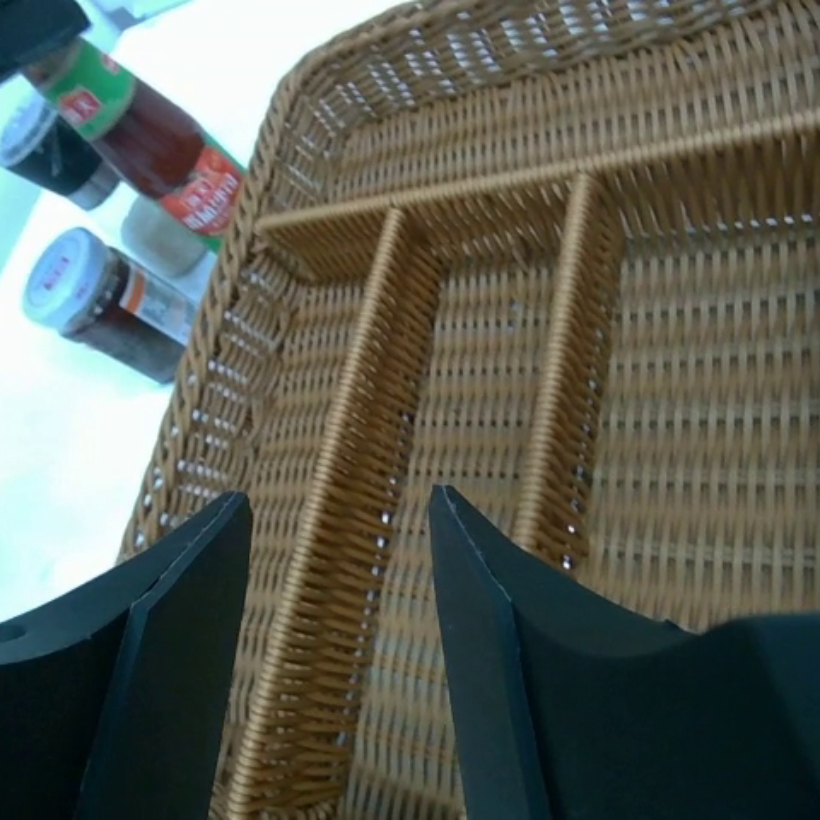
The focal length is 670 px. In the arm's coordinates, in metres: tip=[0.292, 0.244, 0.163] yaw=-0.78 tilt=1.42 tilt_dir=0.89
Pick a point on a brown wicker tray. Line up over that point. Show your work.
Brown wicker tray: pixel (557, 328)
Going straight down, the gripper lands at: (545, 615)
Offset right in the picture ≈ 0.037 m
Offset up in the picture ≈ 0.081 m
Picture right, in the arm's axes = (cos(yaw), sin(yaw)) = (cos(-0.78), sin(-0.78)) = (0.711, -0.703)
Picture up, in the arm's axes = (-sin(yaw), cos(yaw)) = (0.703, 0.711)
Move = offset right × picture right + offset up × picture up = 0.037 × (0.711, -0.703) + 0.081 × (0.703, 0.711) = (0.083, 0.032) m
New position = tip + move = (0.292, 0.244) + (0.083, 0.032) = (0.375, 0.276) m
Length of the move = √(0.083² + 0.032²) = 0.089 m
Already lined up (within 0.02 m)? 0.089 ≥ 0.02, so no
